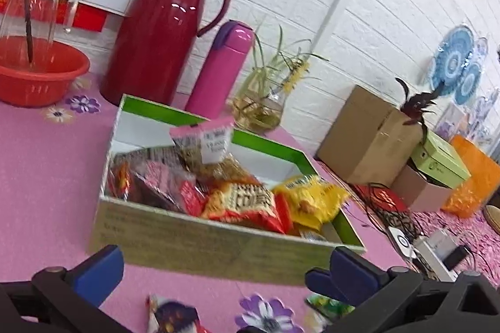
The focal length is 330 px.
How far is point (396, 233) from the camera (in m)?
0.72
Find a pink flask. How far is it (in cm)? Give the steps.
Position in the image: (222, 68)
Endpoints: (204, 62), (237, 77)
Apparent size = sqrt((237 - 204)^2 + (77 - 62)^2) = 36 px
True size ≈ 6.0 cm
Distance from the camera = focal length * true size / apparent size = 330 * 6.0 / 36 = 55.0 cm
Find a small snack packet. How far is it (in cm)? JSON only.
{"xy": [172, 321], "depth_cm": 20.5}
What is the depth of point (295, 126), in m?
0.88
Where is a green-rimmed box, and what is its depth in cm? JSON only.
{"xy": [220, 252], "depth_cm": 28.3}
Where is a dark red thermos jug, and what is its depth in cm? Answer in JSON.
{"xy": [166, 24], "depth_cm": 47.7}
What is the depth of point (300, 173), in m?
0.48
